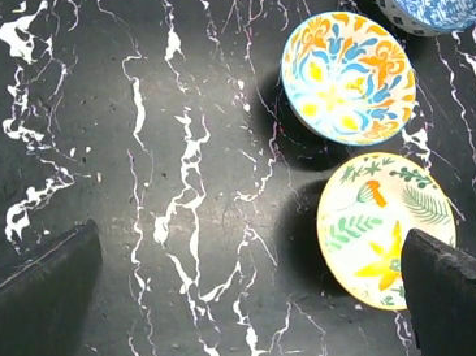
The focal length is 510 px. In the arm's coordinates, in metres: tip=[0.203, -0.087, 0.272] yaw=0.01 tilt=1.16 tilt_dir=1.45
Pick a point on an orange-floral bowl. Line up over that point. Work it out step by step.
Orange-floral bowl: pixel (346, 73)
Going straight down, the gripper lands at: (153, 282)
Error right in the picture ≈ 0.164 m
Error up in the picture ≈ 0.192 m
Picture right, in the arm's axes = (cos(yaw), sin(yaw)) = (cos(0.01), sin(0.01)) = (1.000, 0.010)
Picture up, in the arm's axes = (-sin(yaw), cos(yaw)) = (-0.010, 1.000)
Move = error right × picture right + error up × picture up = 0.164 × (1.000, 0.010) + 0.192 × (-0.010, 1.000) = (0.162, 0.194) m
Goal = tip + move = (0.203, -0.087) + (0.162, 0.194) = (0.365, 0.107) m
Distance to move = √(0.162² + 0.194²) = 0.253 m
Lined up to begin with (within 0.02 m)? 0.253 ≥ 0.02, so no
